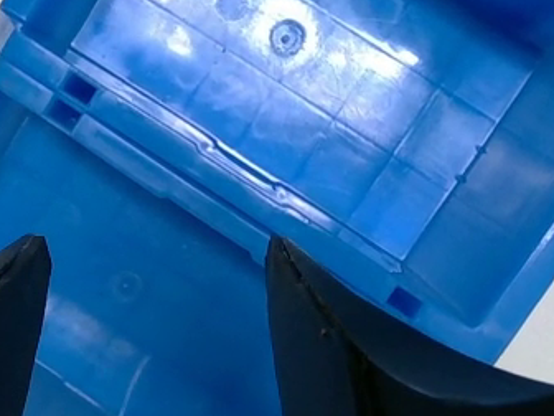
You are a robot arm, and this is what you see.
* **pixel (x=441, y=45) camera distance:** 0.329 meters
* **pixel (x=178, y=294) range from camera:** 0.337 meters
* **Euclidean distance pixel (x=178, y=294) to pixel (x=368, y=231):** 0.102 meters
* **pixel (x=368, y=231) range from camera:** 0.337 meters
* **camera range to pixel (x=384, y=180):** 0.335 meters
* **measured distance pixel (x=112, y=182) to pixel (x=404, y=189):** 0.149 meters
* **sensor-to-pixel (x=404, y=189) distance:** 0.336 meters
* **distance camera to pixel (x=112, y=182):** 0.330 meters
